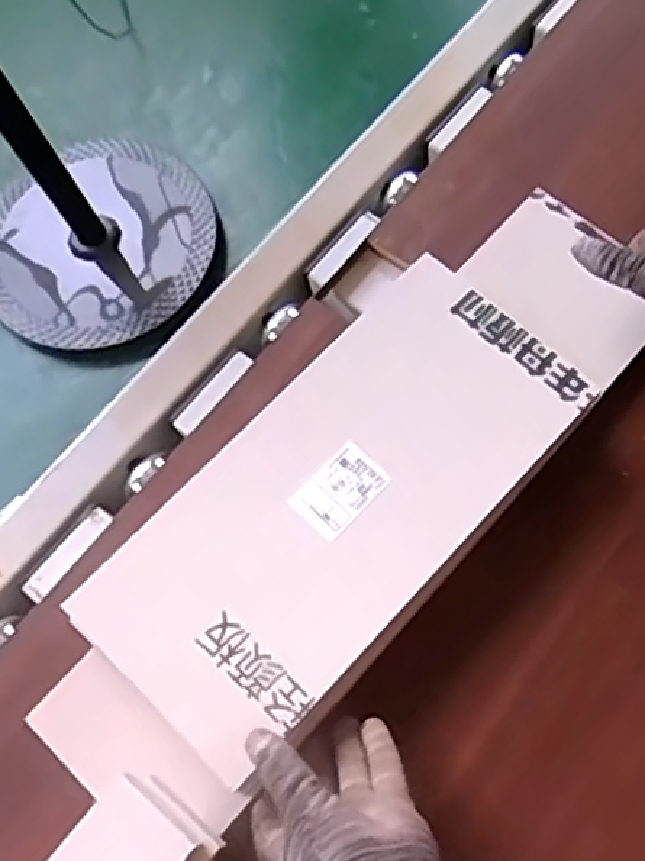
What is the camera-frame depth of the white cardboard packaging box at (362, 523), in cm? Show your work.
Edges: (147, 700), (522, 325)
Actual size parallel to the image plane: about 35.3 cm
Size in pixels = sqrt((522 - 147)^2 + (700 - 325)^2) = 530 px
Focal length: about 840 px
Depth = focal length * actual size / size in pixels = 840 * 35.3 / 530 = 55.9 cm
